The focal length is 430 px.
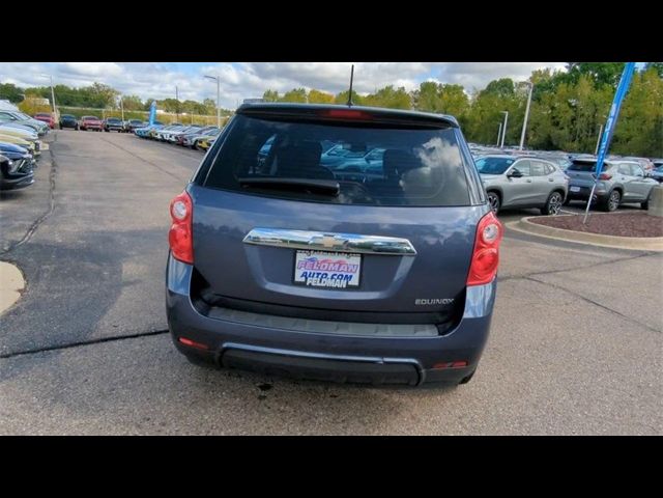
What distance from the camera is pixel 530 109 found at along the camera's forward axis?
63969mm

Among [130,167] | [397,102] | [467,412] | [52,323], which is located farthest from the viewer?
[397,102]

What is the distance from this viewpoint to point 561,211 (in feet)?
45.4

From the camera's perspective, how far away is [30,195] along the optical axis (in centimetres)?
938

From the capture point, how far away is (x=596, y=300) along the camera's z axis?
525cm

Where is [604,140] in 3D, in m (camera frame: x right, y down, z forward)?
(6.09, -2.41, 9.65)

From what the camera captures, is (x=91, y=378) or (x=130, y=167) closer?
(x=91, y=378)

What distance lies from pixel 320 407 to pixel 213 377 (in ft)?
2.61

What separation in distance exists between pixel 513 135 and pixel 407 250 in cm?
7657

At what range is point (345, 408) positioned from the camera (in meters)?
2.83

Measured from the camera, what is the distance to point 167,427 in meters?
2.51

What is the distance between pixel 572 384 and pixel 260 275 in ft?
8.55

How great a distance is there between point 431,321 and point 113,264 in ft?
14.5

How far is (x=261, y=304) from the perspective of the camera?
229 centimetres

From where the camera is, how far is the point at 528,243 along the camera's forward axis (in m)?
8.38

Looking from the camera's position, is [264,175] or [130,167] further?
[130,167]

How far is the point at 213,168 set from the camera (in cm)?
241

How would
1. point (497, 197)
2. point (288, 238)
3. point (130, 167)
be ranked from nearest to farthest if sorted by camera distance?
point (288, 238)
point (497, 197)
point (130, 167)

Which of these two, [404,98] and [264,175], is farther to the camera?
[404,98]

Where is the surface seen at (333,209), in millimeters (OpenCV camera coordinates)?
(8, -205, 2221)

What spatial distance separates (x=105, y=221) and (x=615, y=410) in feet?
25.0

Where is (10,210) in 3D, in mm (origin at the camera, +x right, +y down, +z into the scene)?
(-5759, -698, 7770)

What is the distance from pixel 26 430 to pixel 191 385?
3.00ft
